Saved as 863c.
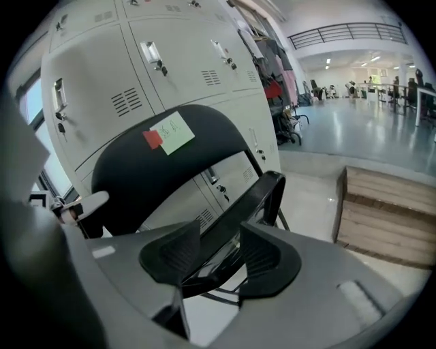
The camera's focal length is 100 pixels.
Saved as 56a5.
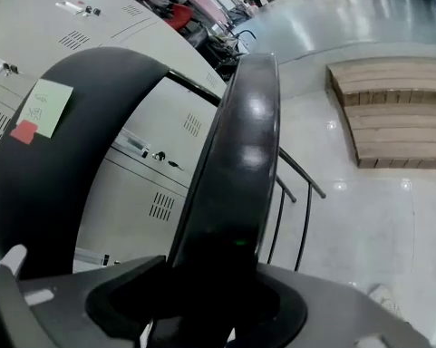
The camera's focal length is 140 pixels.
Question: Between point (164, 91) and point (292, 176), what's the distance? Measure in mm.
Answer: Point (292, 176) lies at a distance from point (164, 91) of about 740 millimeters.

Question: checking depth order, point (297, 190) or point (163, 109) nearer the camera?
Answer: Of point (297, 190) and point (163, 109), the shallower in depth is point (163, 109).

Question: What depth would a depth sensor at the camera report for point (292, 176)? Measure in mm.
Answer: Seen from the camera, point (292, 176) lies at a depth of 753 millimeters.

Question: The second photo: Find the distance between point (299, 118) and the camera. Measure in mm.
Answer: Measured from the camera, point (299, 118) is 914 millimeters away.

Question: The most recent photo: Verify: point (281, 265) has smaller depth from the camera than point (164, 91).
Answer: no

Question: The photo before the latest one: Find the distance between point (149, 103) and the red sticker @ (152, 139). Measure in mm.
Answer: The estimated distance from the red sticker @ (152, 139) to point (149, 103) is 113 millimeters.

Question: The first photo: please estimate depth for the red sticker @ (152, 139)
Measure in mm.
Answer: The depth at the red sticker @ (152, 139) is 196 millimeters.

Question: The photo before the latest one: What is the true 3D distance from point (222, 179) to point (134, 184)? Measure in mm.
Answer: In the real scene, point (222, 179) and point (134, 184) are separated by 286 millimeters, point to point.

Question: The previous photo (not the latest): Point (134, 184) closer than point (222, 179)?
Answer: yes

